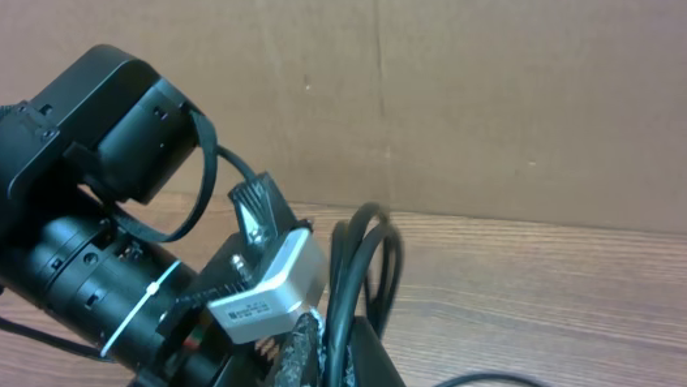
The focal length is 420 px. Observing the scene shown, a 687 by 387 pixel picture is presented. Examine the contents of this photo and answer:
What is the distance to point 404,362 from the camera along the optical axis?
50.4cm

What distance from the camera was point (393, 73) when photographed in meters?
0.513

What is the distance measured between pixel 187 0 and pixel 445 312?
19.83 inches

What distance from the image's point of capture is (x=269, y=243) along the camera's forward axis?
7.24 inches

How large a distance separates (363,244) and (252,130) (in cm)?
56.6

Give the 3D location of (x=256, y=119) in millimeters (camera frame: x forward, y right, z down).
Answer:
(617, -128, -109)

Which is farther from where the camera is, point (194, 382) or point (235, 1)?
point (235, 1)

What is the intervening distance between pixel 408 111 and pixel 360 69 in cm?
8.3

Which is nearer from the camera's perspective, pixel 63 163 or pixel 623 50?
pixel 63 163

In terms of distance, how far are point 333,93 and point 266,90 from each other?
95mm

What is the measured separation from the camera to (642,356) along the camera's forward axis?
472 mm

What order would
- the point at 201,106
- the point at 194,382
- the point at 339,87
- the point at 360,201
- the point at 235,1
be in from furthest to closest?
1. the point at 360,201
2. the point at 201,106
3. the point at 339,87
4. the point at 235,1
5. the point at 194,382

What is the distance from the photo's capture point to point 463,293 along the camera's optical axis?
21.95 inches

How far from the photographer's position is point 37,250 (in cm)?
19.1

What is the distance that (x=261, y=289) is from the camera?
0.161 metres

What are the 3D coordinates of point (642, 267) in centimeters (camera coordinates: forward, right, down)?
(54.7, 38.8, 9.6)

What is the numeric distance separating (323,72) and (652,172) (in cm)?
43.0

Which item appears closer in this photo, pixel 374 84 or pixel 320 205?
pixel 374 84

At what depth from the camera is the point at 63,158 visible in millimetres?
190

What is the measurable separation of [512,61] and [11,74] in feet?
2.496

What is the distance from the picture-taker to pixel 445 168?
598 millimetres

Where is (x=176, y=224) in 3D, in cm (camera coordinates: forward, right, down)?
(72.5, -28.6, 5.3)

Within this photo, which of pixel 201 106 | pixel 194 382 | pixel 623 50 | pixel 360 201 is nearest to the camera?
pixel 194 382
